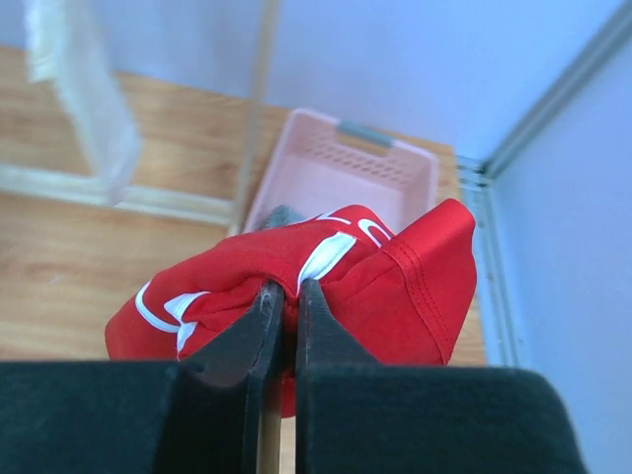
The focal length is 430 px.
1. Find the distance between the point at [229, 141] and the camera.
0.622 meters
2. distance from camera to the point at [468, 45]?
0.578 meters
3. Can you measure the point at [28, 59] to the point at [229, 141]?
0.317 meters
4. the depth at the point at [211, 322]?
0.144 meters
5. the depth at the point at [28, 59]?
0.609 meters
